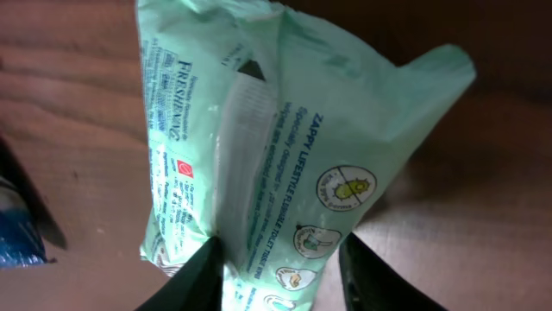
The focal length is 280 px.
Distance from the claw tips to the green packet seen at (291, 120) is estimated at 5.2 centimeters.
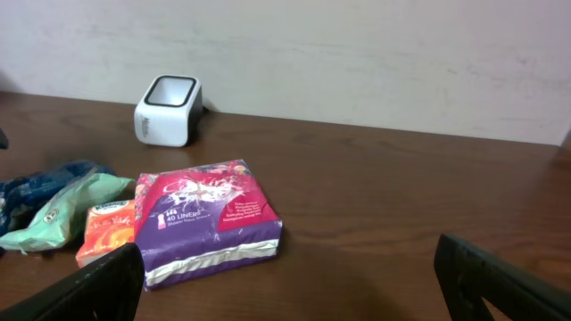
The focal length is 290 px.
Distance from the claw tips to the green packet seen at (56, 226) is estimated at 26.1 centimeters.
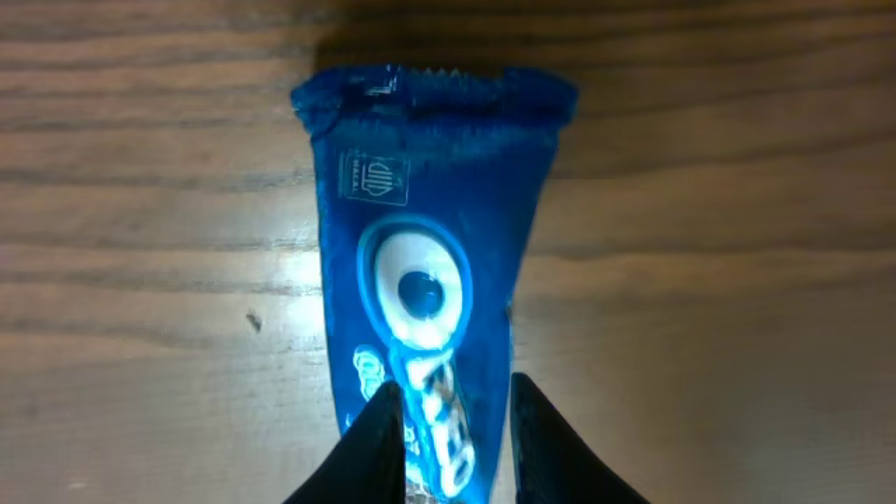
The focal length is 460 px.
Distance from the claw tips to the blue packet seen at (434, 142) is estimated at 5.9 centimeters.
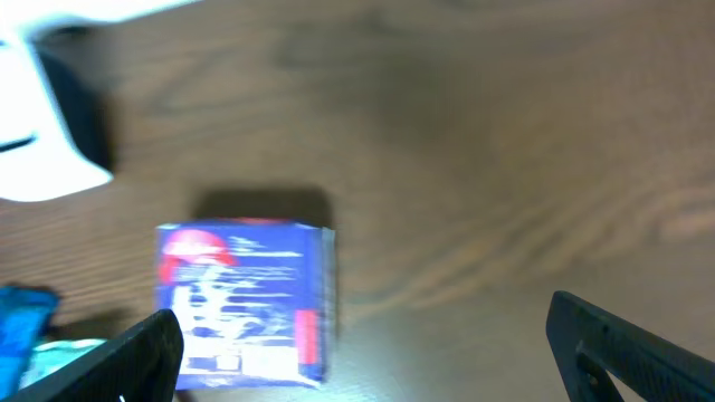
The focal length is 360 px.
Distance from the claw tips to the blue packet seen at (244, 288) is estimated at 18.6 centimeters.
